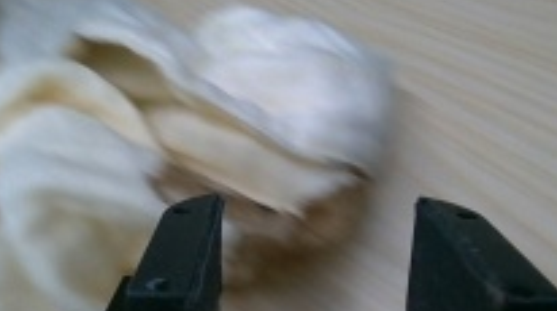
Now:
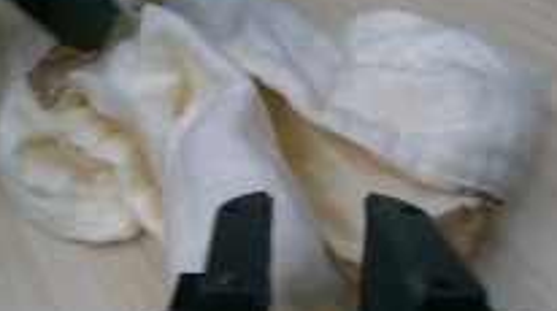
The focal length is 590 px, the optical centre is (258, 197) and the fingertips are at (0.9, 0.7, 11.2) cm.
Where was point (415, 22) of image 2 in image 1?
[266, 18]
